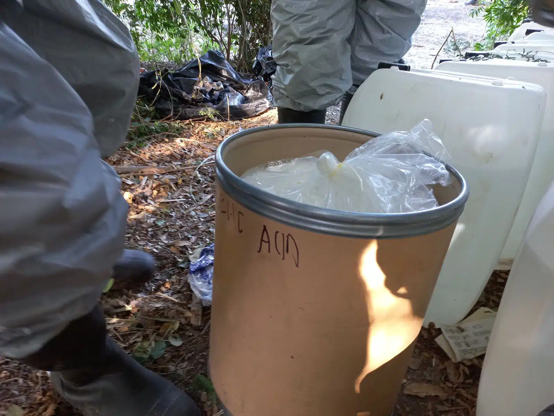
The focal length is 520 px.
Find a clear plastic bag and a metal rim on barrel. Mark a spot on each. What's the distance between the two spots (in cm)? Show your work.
Clear plastic bag: at (363, 174), depth ≈ 87.5 cm
Metal rim on barrel: at (328, 215), depth ≈ 74.2 cm
Gap in the image plane ≈ 9.8 cm
Depth gap = 87.5 − 74.2 = 13.3 cm
Total distance = √(gap in the image plane² + depth gap²) = √(9.8² + 13.3²) = 16.5 cm
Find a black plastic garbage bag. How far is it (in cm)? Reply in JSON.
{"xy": [205, 90], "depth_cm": 239.5}
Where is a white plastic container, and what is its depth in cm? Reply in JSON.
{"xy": [473, 148], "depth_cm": 111.5}
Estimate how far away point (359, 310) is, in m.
0.815
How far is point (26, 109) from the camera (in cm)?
67.2
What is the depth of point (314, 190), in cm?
86.8
